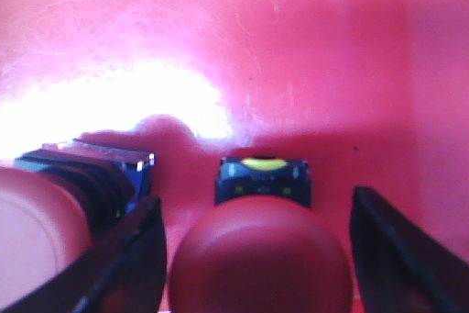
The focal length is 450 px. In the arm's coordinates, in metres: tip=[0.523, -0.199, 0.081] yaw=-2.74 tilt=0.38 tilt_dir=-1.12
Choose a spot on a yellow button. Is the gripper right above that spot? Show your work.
Yellow button: at (255, 163)
Spot straight below the gripper: (265, 227)
Error right in the image ≈ -0.004 m
Error up in the image ≈ 0.014 m
Image right, in the arm's axes = (cos(yaw), sin(yaw)) = (cos(-2.74), sin(-2.74)) = (-0.920, -0.391)
Image up, in the arm's axes = (-sin(yaw), cos(yaw)) = (0.391, -0.920)
Move = error right · image right + error up · image up = -0.004 · (-0.920, -0.391) + 0.014 · (0.391, -0.920) = (0.009, -0.011) m
Goal = tip + move = (0.523, -0.199) + (0.009, -0.011) = (0.532, -0.210) m
Length of the move = √(0.009² + (-0.011)²) = 0.014 m
Lined up (within 0.02 m)? 0.014 < 0.02, so yes
